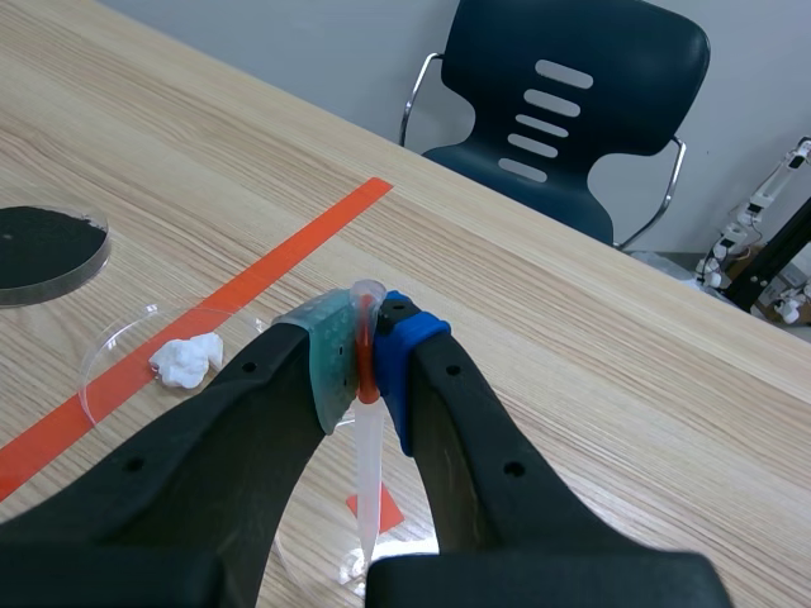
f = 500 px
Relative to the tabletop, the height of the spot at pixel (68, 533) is 16.3 cm.
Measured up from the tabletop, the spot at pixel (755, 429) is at 0.0 cm.
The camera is 22.6 cm above the tabletop.
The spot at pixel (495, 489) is 16.8 cm above the tabletop.
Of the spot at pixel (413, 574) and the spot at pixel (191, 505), the spot at pixel (191, 505) is lower.
